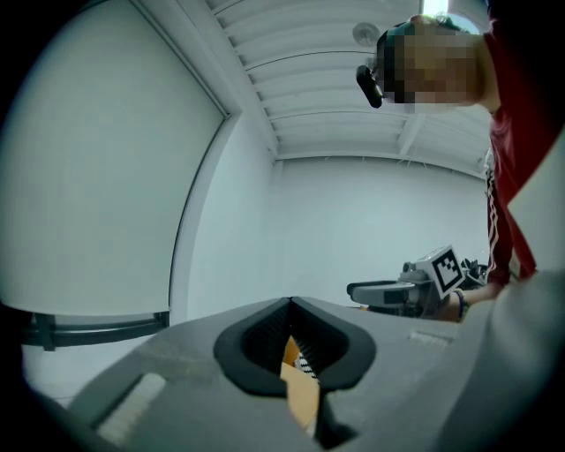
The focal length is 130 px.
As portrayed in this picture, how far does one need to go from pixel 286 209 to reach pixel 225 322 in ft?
5.862

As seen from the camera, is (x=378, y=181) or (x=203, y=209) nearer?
(x=203, y=209)

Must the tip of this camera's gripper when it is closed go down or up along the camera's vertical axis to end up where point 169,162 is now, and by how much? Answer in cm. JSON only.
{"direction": "up", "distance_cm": 51.4}

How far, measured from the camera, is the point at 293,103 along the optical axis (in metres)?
1.268

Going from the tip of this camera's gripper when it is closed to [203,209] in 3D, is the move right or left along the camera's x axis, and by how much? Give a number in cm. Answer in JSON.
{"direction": "left", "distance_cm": 58.8}

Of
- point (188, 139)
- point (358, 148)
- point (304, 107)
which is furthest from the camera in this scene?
point (358, 148)

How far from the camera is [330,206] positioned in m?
1.684

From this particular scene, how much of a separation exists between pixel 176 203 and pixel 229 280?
79.6 centimetres

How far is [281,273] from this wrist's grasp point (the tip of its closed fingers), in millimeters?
1606

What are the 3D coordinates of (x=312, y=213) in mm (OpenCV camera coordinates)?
(379, -178, 1722)

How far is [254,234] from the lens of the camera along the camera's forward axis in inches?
61.98

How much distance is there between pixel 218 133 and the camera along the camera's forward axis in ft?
3.641

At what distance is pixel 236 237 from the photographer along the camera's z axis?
1.244m

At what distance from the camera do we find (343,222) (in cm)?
159.1

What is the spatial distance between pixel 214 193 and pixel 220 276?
689mm

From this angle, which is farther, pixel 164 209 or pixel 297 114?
pixel 297 114

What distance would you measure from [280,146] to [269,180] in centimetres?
60.8

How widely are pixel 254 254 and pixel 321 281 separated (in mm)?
864

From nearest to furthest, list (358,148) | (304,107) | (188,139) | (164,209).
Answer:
(164,209)
(188,139)
(304,107)
(358,148)

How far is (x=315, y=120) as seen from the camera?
4.734 feet

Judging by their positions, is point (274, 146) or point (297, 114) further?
point (274, 146)

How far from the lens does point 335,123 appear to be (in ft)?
4.668

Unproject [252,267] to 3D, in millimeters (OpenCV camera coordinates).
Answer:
(-374, 485, 1539)

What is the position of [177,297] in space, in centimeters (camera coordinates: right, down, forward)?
(-76.0, 50.5, 73.9)

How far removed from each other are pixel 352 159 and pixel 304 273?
1791 millimetres

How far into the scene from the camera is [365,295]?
0.180m

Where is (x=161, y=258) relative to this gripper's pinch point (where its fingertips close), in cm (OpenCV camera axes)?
(-86.4, 16.8, 61.9)
